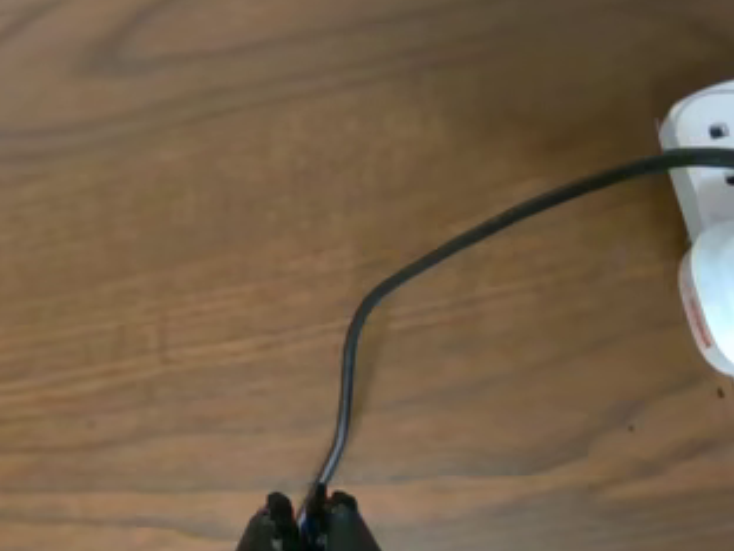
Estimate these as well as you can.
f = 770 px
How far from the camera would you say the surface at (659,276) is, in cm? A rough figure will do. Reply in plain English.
Its depth is about 32 cm.

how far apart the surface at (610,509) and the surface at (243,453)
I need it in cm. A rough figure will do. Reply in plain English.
Looks like 15 cm.

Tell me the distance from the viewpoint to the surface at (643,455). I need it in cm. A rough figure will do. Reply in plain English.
Roughly 30 cm.

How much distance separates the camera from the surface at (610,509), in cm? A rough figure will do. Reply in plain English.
The camera is 30 cm from the surface at (610,509).

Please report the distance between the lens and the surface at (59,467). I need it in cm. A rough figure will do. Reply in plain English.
Somewhere near 34 cm.

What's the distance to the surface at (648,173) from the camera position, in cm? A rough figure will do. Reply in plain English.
Roughly 32 cm from the viewpoint.

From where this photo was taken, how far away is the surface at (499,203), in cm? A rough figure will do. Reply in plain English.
It's roughly 33 cm from the lens.

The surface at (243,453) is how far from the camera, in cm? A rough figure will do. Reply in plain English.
Its depth is about 33 cm.

